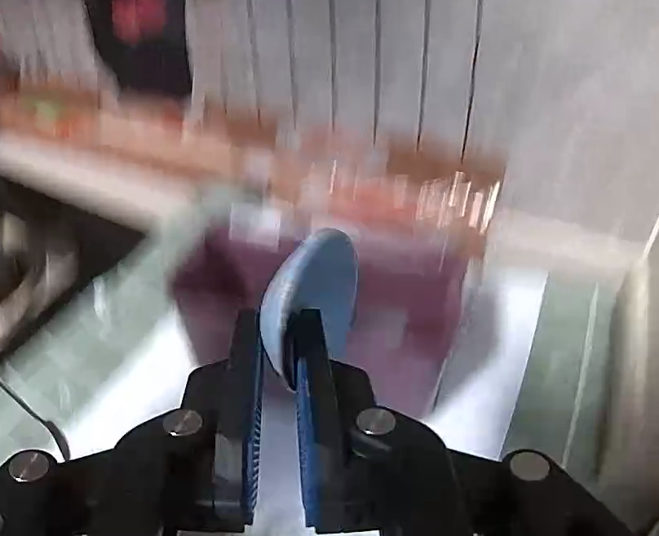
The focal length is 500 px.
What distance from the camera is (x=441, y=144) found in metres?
0.415

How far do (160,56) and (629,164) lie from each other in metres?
0.467

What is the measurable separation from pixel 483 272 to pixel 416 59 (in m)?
0.203

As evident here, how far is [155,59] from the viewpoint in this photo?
0.484 m

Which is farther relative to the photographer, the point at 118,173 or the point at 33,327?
the point at 118,173

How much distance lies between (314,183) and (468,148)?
0.161m

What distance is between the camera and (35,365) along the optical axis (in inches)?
14.77

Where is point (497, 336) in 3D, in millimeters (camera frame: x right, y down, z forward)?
(142, 61, 407)

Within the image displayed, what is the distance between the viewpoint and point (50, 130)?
641 millimetres

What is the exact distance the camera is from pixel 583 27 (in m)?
0.297

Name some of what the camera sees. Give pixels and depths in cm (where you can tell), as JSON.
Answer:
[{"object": "light blue spoon", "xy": [319, 280]}, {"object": "green-and-white mat", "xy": [86, 334], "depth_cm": 40.7}, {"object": "purple utensil holder", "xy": [385, 299], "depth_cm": 36.4}]

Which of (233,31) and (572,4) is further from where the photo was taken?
(233,31)

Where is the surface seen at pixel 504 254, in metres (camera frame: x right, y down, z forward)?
(0.162, -0.009, 0.445)

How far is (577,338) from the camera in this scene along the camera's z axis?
1.256ft

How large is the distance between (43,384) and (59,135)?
0.426 meters

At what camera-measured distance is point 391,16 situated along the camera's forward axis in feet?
1.163

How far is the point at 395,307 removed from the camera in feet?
1.201

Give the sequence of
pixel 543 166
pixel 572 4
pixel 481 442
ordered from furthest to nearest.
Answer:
1. pixel 543 166
2. pixel 481 442
3. pixel 572 4
